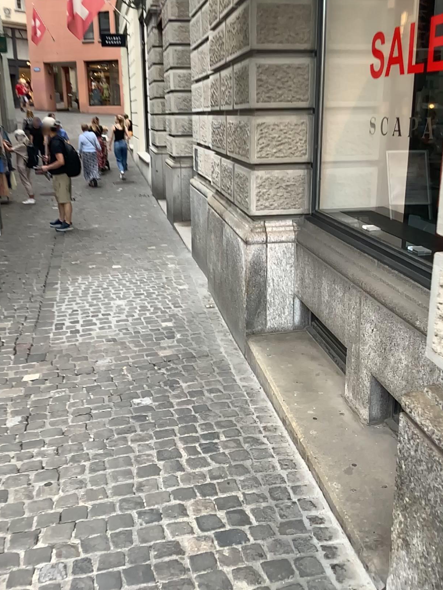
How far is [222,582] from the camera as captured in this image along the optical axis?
1.85 metres

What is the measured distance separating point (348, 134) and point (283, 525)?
2.39 m

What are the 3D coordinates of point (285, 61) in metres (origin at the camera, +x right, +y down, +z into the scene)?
(0.37, -1.35, 3.29)

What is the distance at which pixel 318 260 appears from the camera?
326 centimetres

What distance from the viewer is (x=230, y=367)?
3.59 metres

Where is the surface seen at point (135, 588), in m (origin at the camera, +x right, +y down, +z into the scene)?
(-0.27, 0.90, 1.83)

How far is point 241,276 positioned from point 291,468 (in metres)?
1.56

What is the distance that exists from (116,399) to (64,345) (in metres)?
1.03

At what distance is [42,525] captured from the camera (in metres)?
2.14

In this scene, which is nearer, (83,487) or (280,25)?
(83,487)

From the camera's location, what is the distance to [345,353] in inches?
117

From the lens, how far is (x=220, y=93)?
3.93 m

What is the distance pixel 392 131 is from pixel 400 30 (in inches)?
48.5

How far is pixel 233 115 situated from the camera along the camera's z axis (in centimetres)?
374

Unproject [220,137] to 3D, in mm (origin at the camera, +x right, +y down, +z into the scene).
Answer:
(-10, -1128, 4110)

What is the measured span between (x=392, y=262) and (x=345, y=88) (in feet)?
4.60

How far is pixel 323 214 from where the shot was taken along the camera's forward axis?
3.56 metres

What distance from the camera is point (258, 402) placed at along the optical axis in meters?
3.09

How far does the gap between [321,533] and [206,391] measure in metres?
1.30

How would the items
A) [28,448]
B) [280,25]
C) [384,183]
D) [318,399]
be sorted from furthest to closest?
[384,183] → [280,25] → [318,399] → [28,448]

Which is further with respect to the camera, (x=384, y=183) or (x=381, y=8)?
(x=384, y=183)

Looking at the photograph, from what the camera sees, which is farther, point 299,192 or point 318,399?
point 299,192

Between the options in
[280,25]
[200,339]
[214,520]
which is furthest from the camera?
[200,339]
